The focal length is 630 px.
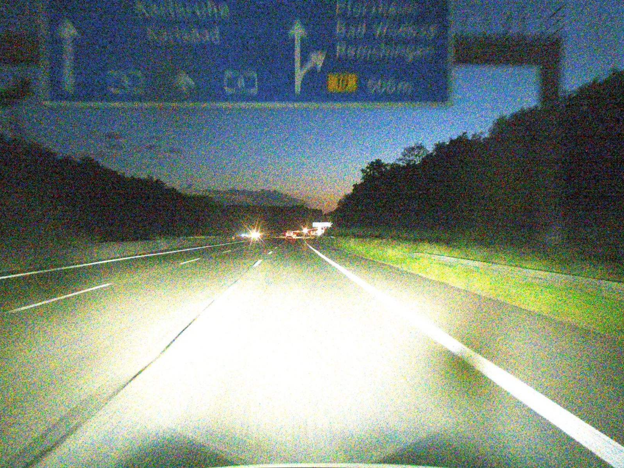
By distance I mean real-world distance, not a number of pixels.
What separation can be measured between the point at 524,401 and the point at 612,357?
9.58 ft

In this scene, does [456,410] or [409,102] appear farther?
[409,102]

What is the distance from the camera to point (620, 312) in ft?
34.2

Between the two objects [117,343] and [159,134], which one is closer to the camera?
[117,343]

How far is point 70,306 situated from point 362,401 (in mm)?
8537

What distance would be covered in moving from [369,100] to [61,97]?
33.2 ft

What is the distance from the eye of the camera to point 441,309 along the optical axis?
520 inches

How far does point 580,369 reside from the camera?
741cm

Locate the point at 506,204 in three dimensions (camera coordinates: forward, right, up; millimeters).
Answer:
(29115, 8933, 1309)

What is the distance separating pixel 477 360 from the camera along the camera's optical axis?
25.6 feet

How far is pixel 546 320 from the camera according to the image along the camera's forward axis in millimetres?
11831

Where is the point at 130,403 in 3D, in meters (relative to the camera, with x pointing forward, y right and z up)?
(5.54, -1.60, -1.42)

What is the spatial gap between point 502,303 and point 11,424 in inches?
471

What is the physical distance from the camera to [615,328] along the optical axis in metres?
10.3

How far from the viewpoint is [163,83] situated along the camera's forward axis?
20600mm

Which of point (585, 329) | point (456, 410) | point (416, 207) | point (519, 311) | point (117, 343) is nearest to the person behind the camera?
point (456, 410)

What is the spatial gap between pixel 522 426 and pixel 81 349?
5444mm

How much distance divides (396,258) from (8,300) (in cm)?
2161

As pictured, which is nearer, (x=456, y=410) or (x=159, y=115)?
(x=456, y=410)

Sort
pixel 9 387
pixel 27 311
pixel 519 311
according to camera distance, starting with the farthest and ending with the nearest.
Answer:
pixel 519 311, pixel 27 311, pixel 9 387

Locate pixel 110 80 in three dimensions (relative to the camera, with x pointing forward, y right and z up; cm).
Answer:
(2052, -659, 480)

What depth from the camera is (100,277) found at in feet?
66.3

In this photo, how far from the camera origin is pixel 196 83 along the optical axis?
20615 mm
